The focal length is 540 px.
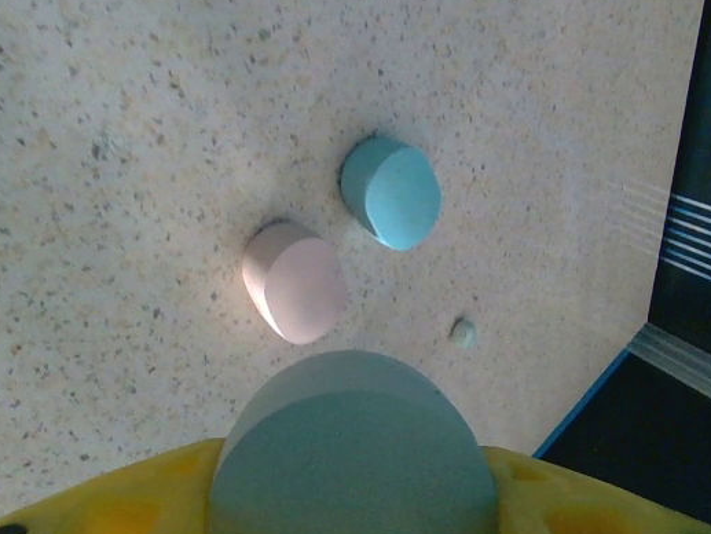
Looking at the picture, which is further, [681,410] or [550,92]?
[681,410]

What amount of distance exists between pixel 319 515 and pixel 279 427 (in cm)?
1.2

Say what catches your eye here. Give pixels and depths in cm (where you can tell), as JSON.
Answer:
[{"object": "blue case", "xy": [391, 194], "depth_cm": 24.5}, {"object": "pale green oval charging case", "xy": [345, 430], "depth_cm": 7.0}, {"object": "blue rail", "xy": [592, 394]}, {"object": "pink case", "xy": [294, 281], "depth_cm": 23.0}]

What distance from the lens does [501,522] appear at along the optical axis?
0.068 metres

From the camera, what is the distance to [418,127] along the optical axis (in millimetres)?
274

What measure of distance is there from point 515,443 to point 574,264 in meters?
0.245

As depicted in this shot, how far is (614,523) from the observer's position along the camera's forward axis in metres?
0.065

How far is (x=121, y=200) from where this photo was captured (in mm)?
190

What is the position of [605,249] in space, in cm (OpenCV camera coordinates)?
(24.3, -1.7, 52.4)

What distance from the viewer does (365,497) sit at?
68mm

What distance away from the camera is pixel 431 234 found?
324 millimetres

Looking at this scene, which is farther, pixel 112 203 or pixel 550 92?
pixel 550 92

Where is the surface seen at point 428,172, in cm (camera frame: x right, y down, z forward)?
(3.4, -4.5, 25.5)

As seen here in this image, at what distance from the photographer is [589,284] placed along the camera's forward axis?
536mm

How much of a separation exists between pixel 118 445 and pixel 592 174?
0.383 metres

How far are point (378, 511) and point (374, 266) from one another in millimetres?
236

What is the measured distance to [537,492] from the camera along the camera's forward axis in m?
0.069

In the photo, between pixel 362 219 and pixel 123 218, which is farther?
pixel 362 219
